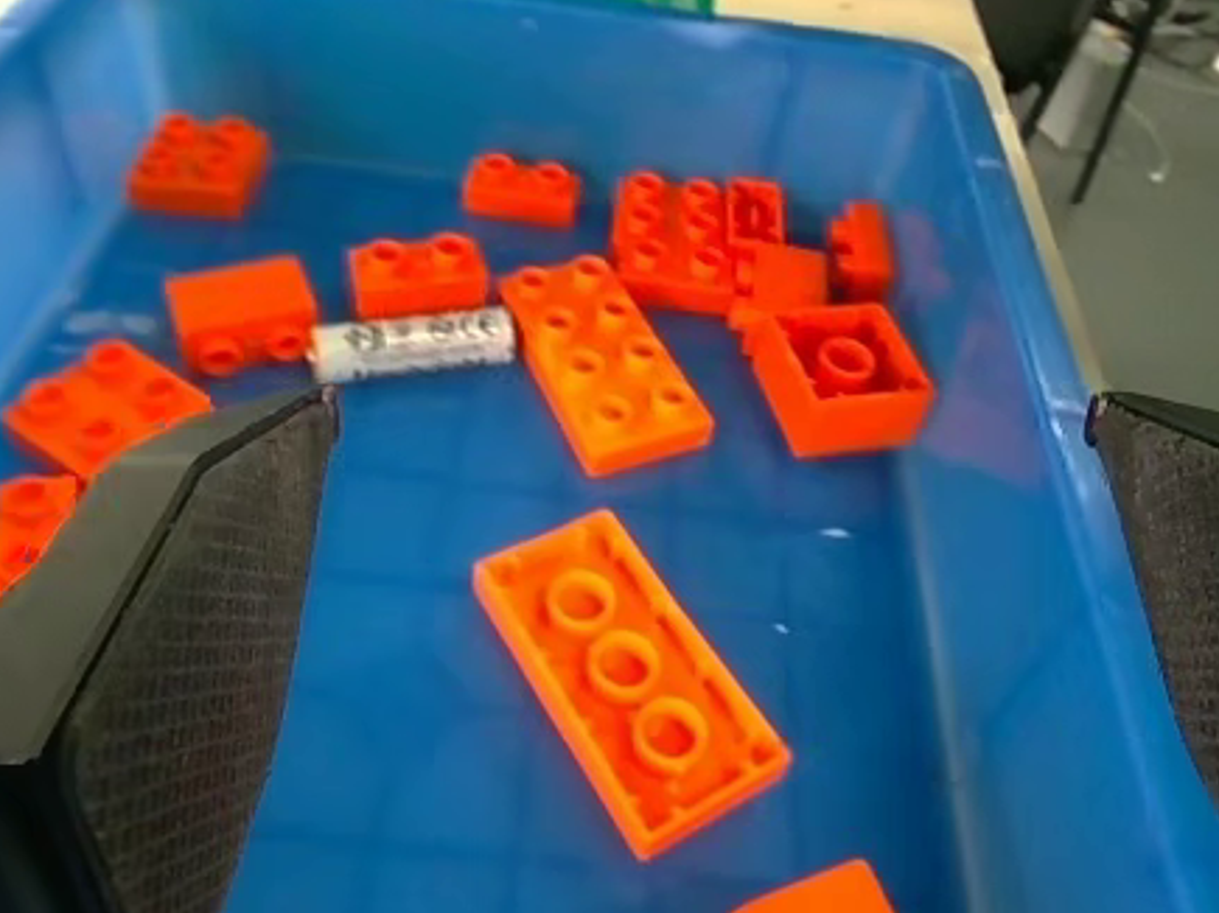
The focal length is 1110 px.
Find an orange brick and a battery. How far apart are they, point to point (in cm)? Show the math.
Orange brick: pixel (665, 732), depth ≈ 19.1 cm
Battery: pixel (354, 351), depth ≈ 24.1 cm
Gap in the image plane ≈ 9.3 cm
Depth gap = 24.1 − 19.1 = 5.0 cm
Total distance = √(gap in the image plane² + depth gap²) = √(9.3² + 5.0²) = 10.6 cm
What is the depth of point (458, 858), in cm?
17.9
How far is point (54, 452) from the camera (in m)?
0.217
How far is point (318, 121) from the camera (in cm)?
30.1
